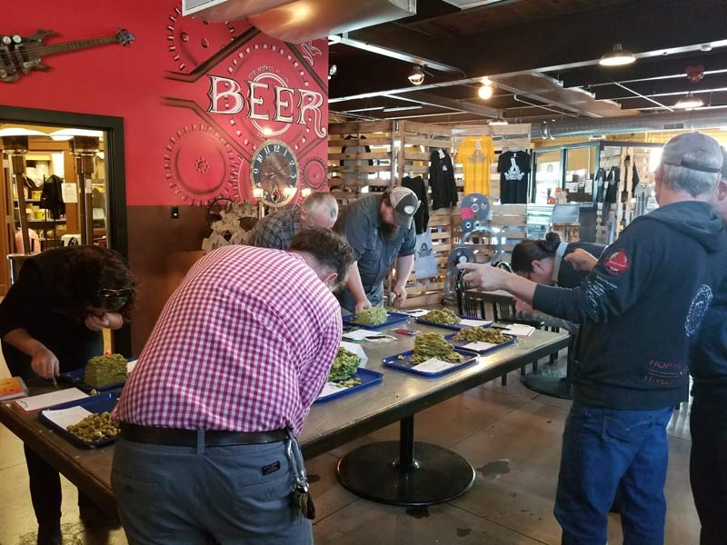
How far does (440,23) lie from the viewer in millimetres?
6324

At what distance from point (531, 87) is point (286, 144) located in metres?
4.13

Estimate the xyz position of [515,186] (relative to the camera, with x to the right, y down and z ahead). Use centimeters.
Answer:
(236, -133, 903)

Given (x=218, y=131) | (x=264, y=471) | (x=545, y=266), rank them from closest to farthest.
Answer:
(x=264, y=471) < (x=545, y=266) < (x=218, y=131)

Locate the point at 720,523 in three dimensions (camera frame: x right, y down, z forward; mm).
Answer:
(1315, 926, 2148)

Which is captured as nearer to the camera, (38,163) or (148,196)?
(148,196)

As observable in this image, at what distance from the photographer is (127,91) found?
4480 mm

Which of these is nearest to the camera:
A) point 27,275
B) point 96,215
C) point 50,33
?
point 27,275

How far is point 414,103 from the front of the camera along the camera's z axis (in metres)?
10.8

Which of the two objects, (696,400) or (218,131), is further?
(218,131)

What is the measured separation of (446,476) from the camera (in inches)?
137

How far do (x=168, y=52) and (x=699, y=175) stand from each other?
4108 millimetres

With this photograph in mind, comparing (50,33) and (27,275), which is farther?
(50,33)

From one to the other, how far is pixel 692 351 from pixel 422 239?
6.45 metres

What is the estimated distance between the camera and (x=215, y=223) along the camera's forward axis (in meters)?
4.90

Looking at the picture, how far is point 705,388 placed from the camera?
7.07 ft

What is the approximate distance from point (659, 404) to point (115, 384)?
2.04m

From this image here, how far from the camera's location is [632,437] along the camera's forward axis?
1.96 meters

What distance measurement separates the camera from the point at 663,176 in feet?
6.42

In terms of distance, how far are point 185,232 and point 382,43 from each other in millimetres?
2733

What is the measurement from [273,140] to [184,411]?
4381 millimetres

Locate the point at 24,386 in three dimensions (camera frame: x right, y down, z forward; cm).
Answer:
(-135, 45, 231)

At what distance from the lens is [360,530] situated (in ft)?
9.76
